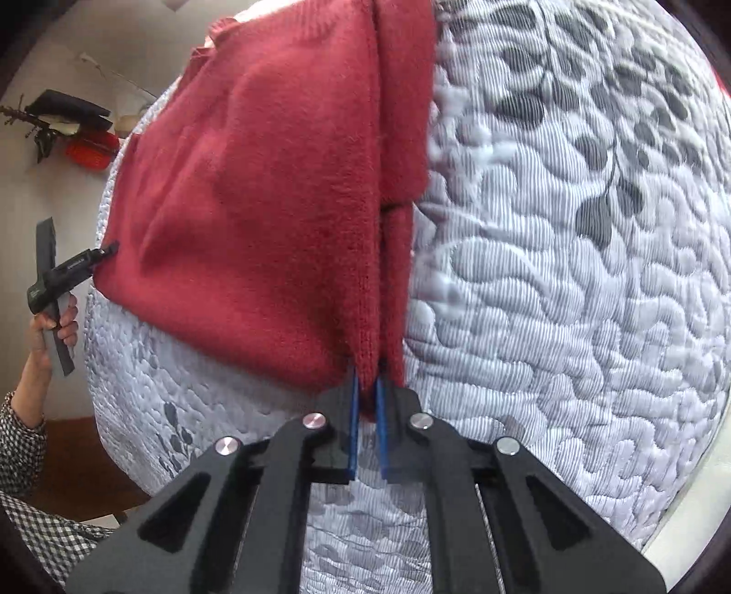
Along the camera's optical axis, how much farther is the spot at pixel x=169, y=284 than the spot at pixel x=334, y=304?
70 mm
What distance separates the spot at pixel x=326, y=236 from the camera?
117 mm
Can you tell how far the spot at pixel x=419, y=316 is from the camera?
120 mm
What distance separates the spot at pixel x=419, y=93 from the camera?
100 mm
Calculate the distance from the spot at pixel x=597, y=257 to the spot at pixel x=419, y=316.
88 mm
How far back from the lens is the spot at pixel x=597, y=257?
92 mm
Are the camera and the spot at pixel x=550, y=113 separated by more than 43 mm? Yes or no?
yes
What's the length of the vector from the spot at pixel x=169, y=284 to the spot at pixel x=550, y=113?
283 mm
